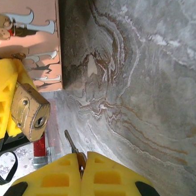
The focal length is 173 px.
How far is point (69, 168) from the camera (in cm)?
7.4
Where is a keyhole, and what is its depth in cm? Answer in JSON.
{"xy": [40, 122], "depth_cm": 10.4}
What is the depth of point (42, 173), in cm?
7.1
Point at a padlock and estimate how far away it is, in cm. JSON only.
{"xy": [31, 112], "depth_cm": 9.9}
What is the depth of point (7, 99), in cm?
10.7
